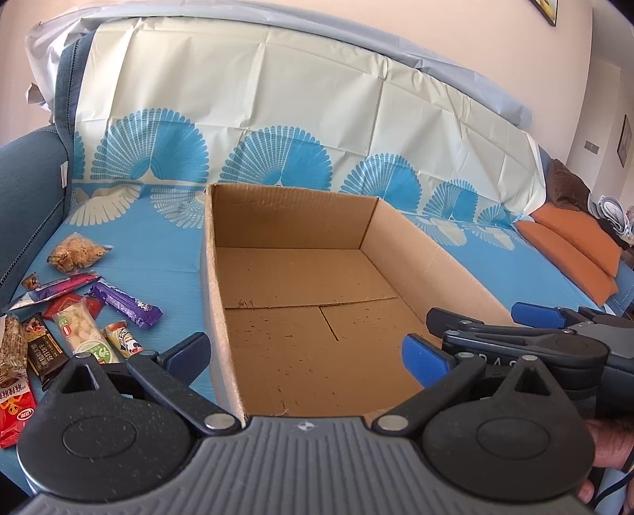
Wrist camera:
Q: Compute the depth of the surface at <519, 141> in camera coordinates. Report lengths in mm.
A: approximately 910 mm
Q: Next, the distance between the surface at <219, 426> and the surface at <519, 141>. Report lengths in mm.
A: approximately 1350 mm
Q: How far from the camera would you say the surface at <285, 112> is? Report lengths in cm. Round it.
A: approximately 60 cm
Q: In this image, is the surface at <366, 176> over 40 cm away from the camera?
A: yes
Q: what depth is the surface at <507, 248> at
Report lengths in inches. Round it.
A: approximately 33 in
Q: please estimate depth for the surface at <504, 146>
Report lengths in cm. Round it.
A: approximately 88 cm
